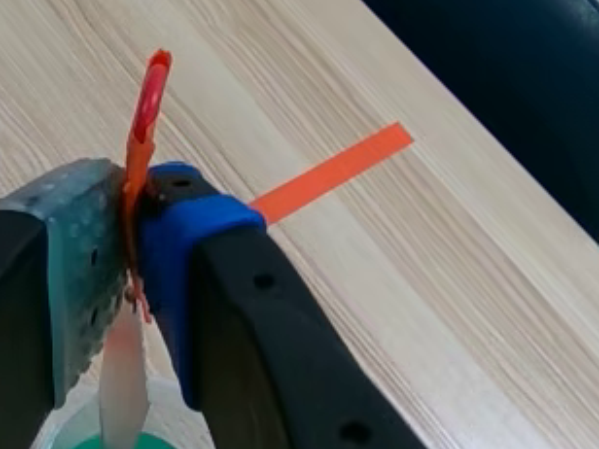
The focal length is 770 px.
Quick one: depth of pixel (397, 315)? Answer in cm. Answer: 48.7 centimeters
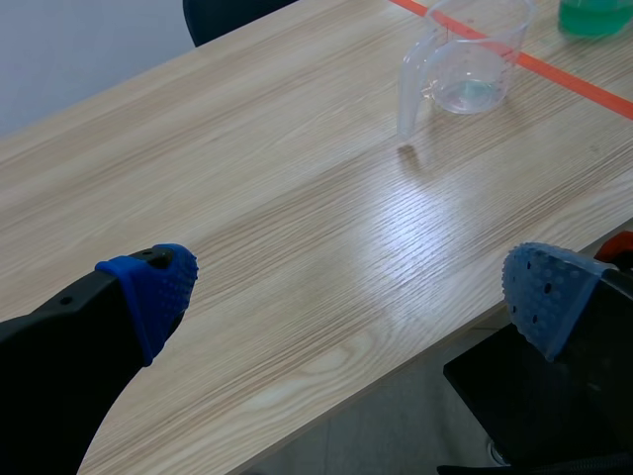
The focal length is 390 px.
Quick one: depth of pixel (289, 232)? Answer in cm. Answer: 35.7 centimeters
